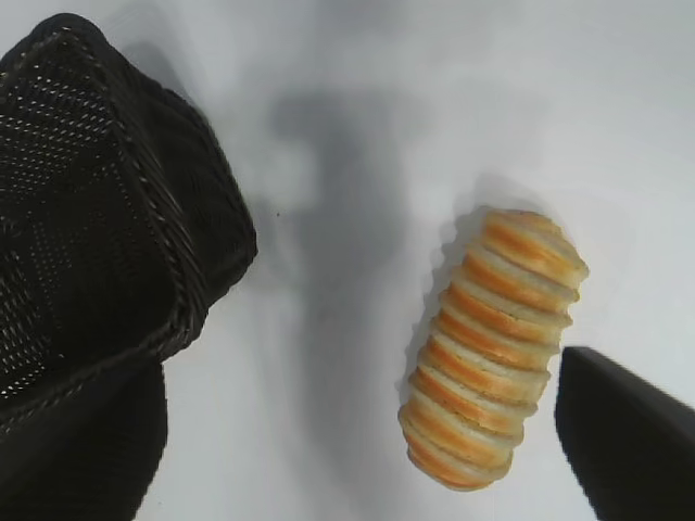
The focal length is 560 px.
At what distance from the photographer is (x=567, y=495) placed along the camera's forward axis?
0.282 meters

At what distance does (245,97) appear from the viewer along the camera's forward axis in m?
0.360

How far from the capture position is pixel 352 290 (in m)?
0.335

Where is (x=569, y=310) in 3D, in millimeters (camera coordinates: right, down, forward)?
(110, 32, 283)

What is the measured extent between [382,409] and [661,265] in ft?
0.543

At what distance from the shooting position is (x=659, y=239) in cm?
26.7

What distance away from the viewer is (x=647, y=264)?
269 millimetres

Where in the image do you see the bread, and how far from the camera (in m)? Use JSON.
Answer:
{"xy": [494, 346], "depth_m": 0.256}

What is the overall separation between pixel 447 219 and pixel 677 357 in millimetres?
128

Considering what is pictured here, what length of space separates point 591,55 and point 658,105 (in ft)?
0.133

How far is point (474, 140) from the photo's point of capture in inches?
11.94

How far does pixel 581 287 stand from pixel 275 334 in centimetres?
18.5

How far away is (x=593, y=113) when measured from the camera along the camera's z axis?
0.913ft

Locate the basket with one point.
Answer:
(163, 250)

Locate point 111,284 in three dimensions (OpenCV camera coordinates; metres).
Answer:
(-0.164, 0.025, 0.385)

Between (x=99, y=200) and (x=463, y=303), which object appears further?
(x=99, y=200)

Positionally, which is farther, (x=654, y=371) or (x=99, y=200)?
(x=99, y=200)

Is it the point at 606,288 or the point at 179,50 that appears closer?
the point at 606,288

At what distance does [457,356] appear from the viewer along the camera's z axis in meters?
0.267
